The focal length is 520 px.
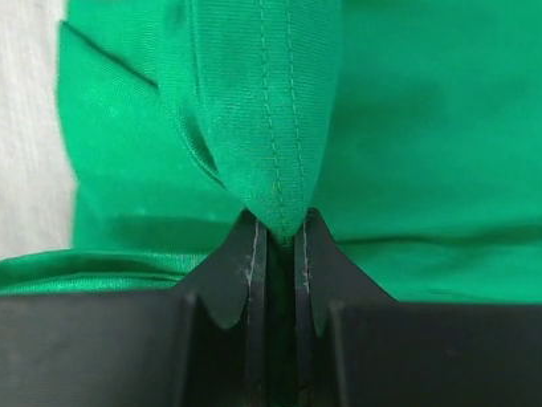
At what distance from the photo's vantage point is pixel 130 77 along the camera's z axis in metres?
0.210

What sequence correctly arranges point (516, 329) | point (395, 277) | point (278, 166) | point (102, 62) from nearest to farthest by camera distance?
point (516, 329)
point (278, 166)
point (102, 62)
point (395, 277)

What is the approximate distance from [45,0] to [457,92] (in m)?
0.178

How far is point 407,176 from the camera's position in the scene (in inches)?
8.79

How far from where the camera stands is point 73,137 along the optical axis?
0.225 meters

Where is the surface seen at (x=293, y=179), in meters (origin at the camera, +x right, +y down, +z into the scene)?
(0.005, -0.005, 0.115)

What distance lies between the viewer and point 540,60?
0.209 metres

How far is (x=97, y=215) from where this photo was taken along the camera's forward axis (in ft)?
0.763

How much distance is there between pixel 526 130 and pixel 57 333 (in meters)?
0.226

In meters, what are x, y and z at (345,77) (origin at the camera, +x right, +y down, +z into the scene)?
(0.031, -0.053, 0.216)

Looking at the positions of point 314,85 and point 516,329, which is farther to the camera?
point 314,85

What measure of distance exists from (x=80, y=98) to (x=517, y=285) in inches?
8.22

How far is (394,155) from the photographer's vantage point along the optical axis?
0.731 ft

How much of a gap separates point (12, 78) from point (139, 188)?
7.3 centimetres

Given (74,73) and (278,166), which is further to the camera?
(74,73)

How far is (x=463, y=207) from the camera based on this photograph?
224mm

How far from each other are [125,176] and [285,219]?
127 millimetres

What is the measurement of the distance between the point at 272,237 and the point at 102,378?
84mm

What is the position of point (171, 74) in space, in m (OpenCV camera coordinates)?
(-0.026, -0.034, 0.137)

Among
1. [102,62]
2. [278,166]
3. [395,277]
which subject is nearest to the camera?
[278,166]

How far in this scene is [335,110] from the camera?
22.0 cm

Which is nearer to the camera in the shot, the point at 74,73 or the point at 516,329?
the point at 516,329

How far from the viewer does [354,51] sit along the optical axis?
0.698 feet
